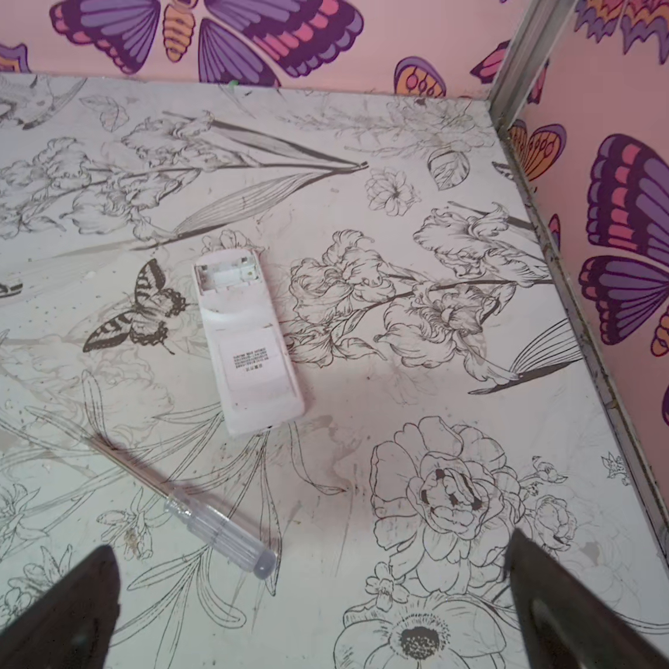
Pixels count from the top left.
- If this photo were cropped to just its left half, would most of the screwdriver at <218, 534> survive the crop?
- yes
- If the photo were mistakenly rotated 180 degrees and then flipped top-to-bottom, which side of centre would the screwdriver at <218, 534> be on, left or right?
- right
